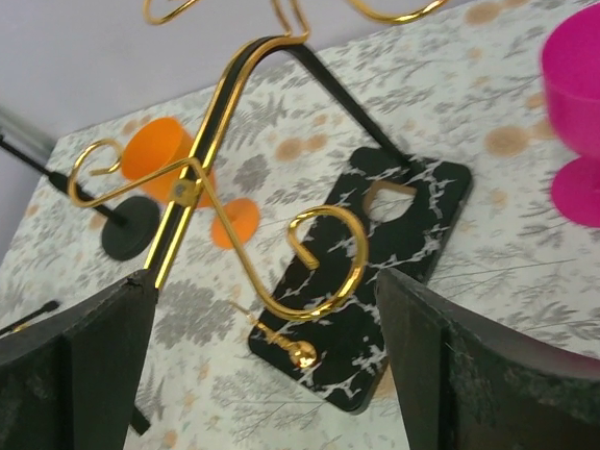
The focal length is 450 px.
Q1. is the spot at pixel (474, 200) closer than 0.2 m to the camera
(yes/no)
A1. No.

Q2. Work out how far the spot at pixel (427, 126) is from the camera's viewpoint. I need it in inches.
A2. 20.6 in.

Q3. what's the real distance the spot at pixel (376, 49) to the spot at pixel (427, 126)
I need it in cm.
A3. 16.8 cm.

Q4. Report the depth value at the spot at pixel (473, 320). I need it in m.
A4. 0.099 m.

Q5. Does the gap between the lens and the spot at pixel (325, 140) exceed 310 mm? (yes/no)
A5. Yes.

